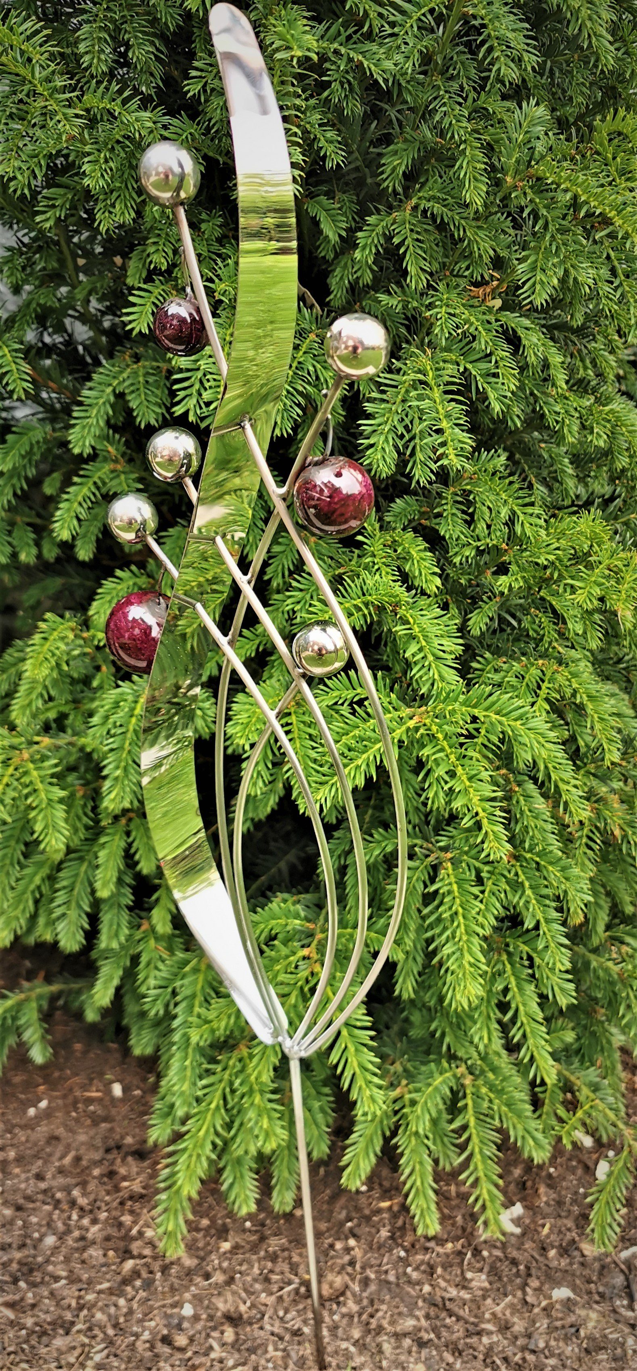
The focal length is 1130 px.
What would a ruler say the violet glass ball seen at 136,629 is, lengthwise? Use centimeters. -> 6.2 cm.
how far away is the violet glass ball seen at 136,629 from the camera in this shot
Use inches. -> 34.3 in.
